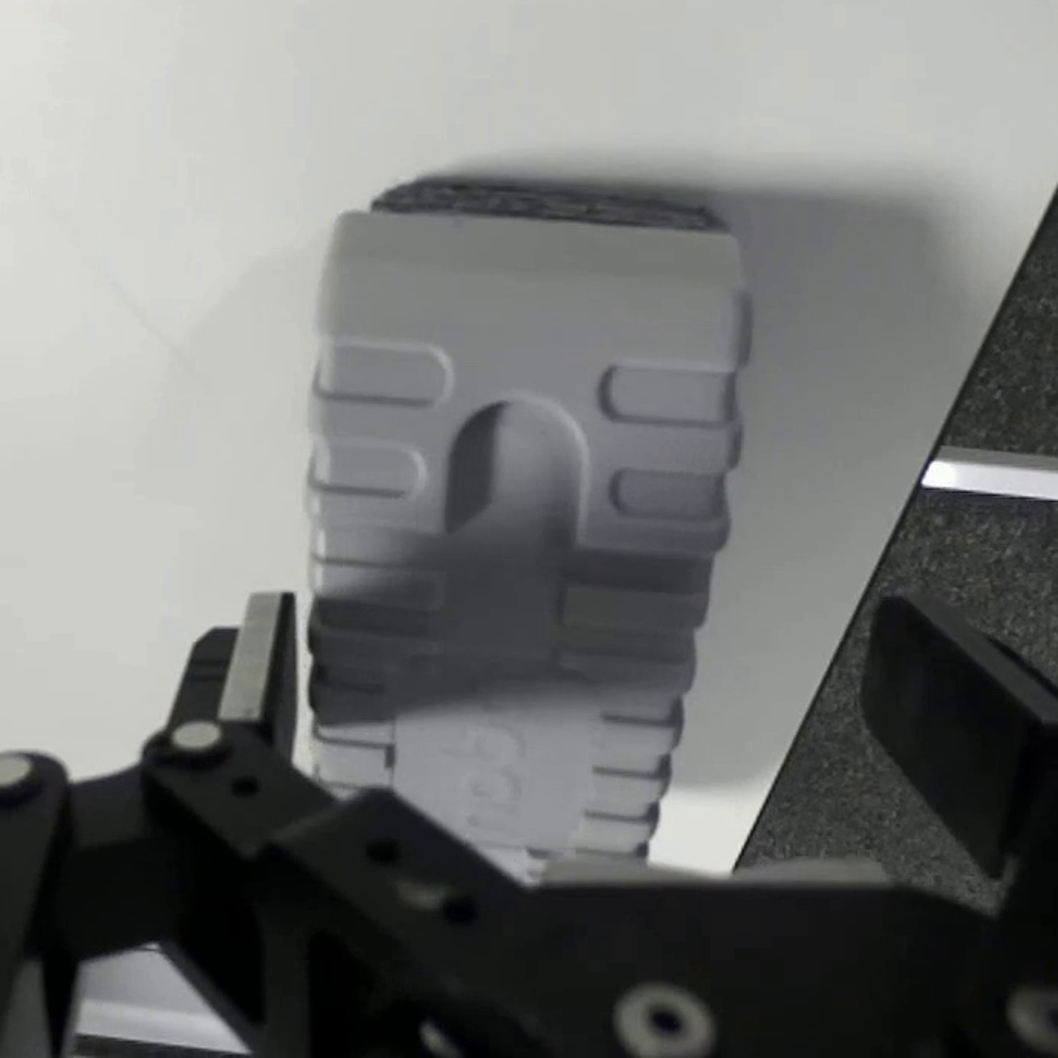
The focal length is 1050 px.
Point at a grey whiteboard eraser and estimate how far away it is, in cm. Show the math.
Position in the image: (530, 316)
Edges: (307, 506), (723, 547)
Apparent size = sqrt((723 - 307)**2 + (547 - 506)**2) = 418 px
Physical size ~ 5.5 cm
Depth = focal length * physical size / apparent size = 1050 * 5.5 / 418 = 13.8 cm
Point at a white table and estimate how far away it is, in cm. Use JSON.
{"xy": [72, 261], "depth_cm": 17.4}
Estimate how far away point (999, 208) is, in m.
0.156
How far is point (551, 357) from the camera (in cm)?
12.9
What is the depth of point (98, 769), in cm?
24.9
